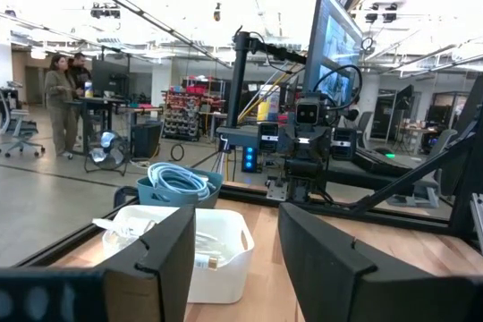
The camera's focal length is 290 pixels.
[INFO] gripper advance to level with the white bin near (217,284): 194 millimetres
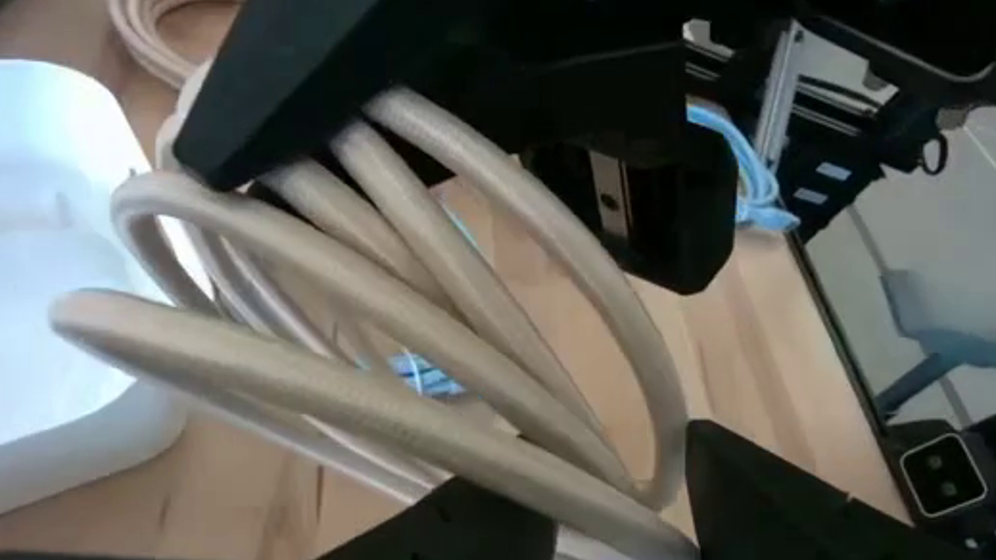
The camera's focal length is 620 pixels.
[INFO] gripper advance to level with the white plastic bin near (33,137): 156 millimetres
